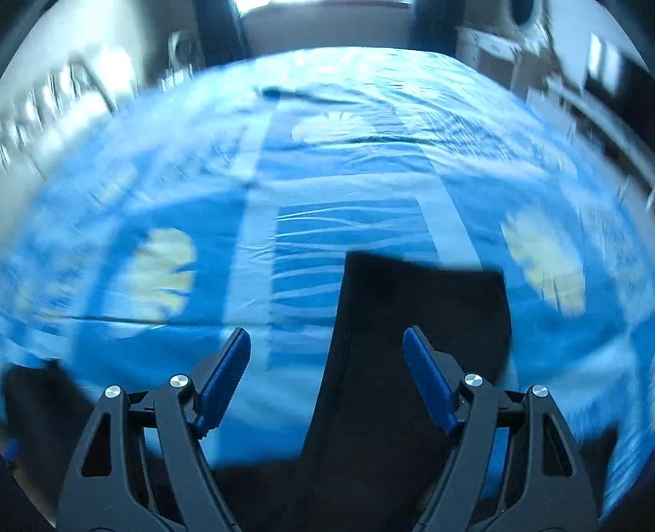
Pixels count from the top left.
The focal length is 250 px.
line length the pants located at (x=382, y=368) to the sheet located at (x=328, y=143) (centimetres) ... 31.3
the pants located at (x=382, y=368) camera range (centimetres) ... 17.2
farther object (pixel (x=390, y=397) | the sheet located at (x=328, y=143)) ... sheet located at (x=328, y=143)
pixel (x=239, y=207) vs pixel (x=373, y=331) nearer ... pixel (x=373, y=331)
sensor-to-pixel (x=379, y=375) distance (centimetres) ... 17.0
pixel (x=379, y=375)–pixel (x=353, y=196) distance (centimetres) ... 19.1
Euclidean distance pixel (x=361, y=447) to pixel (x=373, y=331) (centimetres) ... 9.1
